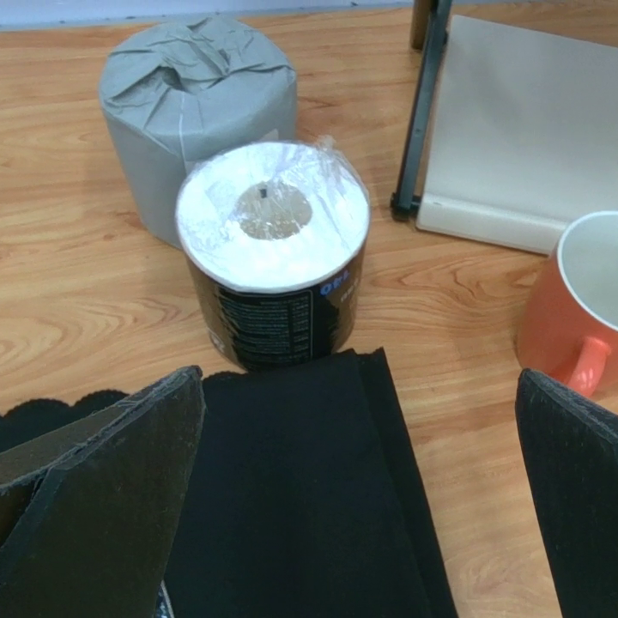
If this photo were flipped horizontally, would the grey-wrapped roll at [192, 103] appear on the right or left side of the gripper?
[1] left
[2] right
2
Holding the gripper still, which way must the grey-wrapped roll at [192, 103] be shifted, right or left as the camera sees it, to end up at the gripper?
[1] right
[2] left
1
